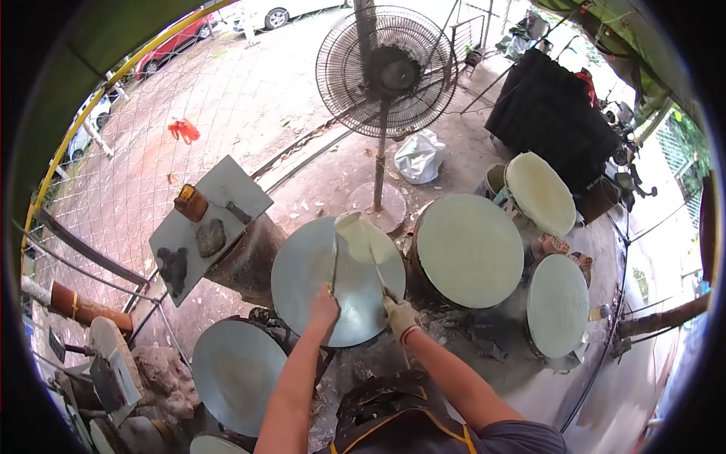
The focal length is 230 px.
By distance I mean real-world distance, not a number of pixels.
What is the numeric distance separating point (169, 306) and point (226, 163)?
1499mm

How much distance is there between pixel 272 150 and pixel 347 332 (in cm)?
196.1

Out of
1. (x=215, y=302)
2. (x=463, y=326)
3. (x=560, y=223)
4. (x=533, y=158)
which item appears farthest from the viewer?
(x=215, y=302)

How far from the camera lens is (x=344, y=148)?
1.921m

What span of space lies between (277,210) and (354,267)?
3.978 feet

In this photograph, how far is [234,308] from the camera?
134.9 centimetres

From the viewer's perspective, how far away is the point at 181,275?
1.769ft

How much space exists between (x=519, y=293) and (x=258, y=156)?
228.2 centimetres

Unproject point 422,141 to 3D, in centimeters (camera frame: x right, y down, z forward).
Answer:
(46.1, -71.2, 171.6)

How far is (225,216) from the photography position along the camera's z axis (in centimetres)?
63.0

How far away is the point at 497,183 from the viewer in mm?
1311

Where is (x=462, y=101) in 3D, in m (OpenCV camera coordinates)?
(1.269, -1.675, 2.480)

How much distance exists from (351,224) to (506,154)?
6.826ft

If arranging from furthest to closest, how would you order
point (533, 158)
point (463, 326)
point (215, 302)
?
point (215, 302)
point (463, 326)
point (533, 158)

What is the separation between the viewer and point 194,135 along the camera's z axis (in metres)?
1.230

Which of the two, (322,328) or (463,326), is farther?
(463,326)

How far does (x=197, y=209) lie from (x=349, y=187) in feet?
4.142

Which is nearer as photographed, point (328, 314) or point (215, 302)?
point (328, 314)

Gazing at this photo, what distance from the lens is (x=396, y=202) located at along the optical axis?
66.88 inches

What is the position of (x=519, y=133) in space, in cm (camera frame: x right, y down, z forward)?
(142.4, -89.6, 165.3)

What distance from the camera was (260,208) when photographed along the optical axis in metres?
0.635

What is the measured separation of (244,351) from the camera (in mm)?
549
